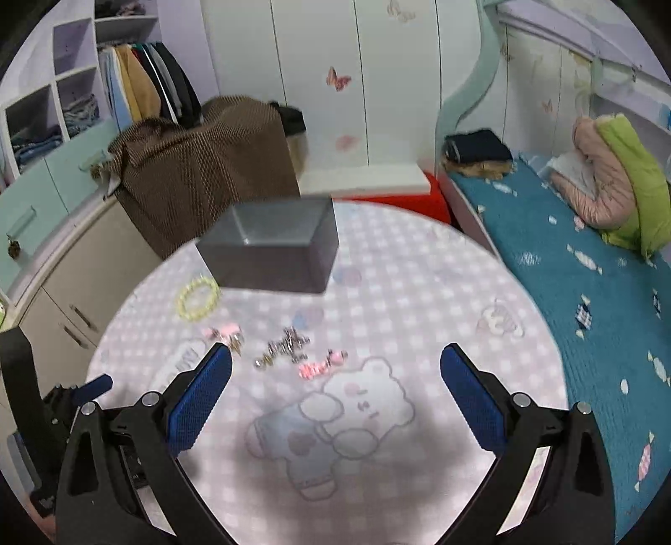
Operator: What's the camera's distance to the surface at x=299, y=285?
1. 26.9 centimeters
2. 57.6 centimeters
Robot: 1. 26.9 centimeters
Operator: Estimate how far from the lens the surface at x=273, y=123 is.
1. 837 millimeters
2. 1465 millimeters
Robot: 1. 837 millimeters
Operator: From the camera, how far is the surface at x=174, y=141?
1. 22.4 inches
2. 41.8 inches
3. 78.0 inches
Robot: 1. 22.4 inches
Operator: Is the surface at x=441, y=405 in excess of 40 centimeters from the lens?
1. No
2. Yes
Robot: 1. No
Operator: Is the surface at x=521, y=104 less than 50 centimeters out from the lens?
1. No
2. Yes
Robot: 1. No
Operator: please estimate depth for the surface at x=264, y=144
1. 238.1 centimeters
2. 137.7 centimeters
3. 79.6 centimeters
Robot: 3. 79.6 centimeters
